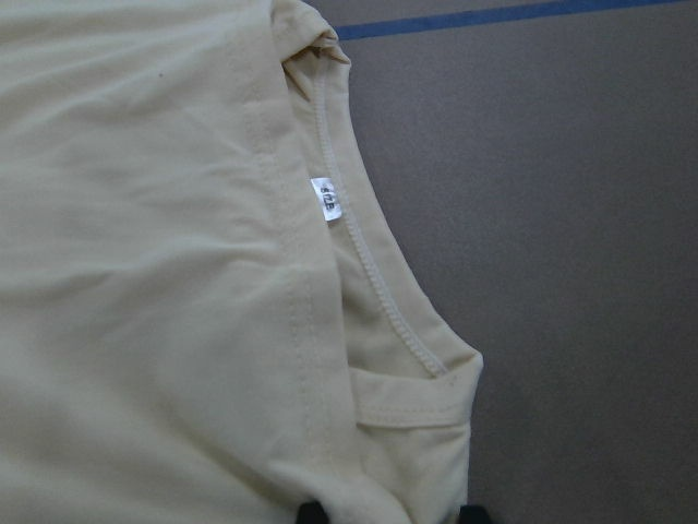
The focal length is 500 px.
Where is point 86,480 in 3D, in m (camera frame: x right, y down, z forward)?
(-0.082, 0.069, 0.156)

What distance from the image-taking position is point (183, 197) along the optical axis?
19.8 cm

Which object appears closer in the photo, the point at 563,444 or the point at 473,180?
the point at 563,444

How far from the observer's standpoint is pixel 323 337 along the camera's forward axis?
0.172 m

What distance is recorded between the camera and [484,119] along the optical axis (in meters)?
0.225

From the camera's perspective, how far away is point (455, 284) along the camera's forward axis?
19.0 centimetres

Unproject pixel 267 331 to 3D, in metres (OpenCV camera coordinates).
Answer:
(-0.028, 0.024, 0.173)

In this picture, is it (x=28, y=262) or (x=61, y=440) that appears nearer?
(x=61, y=440)

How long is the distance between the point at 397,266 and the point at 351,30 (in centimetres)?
13.4

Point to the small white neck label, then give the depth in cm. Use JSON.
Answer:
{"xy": [326, 200], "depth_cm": 20.4}

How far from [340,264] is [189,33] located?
0.137 m

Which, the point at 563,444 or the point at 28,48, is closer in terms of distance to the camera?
the point at 563,444

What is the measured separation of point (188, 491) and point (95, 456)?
32 millimetres

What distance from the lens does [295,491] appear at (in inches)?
5.95

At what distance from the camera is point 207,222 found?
193 mm

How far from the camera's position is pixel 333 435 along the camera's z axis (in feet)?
0.521

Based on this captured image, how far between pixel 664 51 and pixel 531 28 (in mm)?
64

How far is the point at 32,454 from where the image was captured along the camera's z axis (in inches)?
6.27
